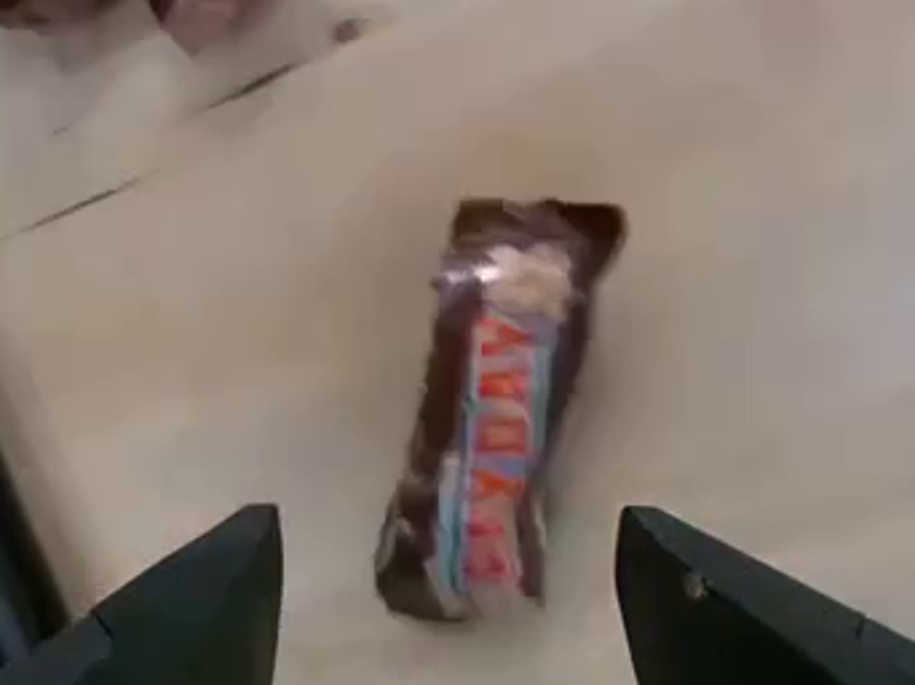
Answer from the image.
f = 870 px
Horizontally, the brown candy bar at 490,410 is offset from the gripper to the right.
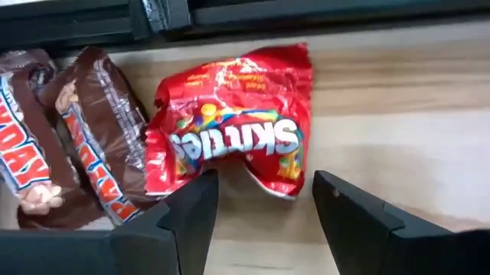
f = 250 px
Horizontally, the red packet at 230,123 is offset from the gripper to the left.
